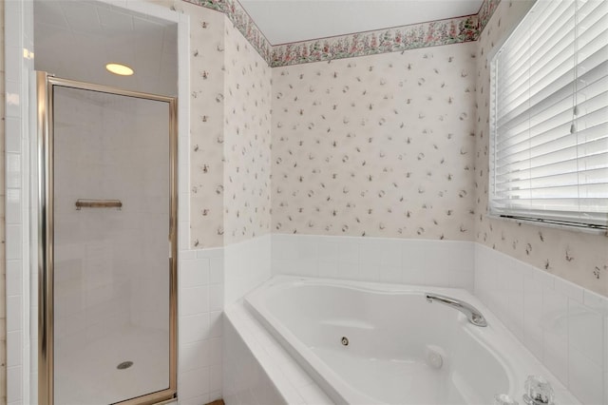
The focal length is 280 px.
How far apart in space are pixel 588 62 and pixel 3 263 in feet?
7.53

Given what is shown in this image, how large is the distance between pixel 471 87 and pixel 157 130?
202cm

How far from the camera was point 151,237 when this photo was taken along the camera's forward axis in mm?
1887

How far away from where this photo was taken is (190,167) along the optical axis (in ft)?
5.05

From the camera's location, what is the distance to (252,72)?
1.93 m

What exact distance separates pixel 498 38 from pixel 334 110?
1.02 meters

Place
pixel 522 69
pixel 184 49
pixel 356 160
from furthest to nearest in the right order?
pixel 356 160 → pixel 184 49 → pixel 522 69

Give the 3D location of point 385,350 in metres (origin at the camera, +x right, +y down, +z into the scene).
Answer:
(0.51, 0.93, 1.76)

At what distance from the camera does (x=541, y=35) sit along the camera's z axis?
1113 mm

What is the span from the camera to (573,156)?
940 millimetres

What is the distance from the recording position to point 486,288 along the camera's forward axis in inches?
64.2

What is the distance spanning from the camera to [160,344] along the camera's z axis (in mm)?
1672

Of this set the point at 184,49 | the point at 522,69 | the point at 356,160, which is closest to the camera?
the point at 522,69

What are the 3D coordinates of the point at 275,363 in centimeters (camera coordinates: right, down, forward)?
(-11, 62, 107)

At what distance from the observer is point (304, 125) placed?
7.05 feet

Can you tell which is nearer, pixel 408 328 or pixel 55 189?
pixel 55 189

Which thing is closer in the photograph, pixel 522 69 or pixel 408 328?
pixel 522 69

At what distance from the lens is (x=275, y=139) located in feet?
7.27

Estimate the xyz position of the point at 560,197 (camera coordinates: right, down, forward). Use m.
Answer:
(0.91, -0.02, 0.99)

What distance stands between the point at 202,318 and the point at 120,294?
2.71 feet

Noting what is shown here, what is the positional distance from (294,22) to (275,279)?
1819 mm

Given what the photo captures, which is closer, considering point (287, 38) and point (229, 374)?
point (229, 374)

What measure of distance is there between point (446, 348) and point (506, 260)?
59 centimetres
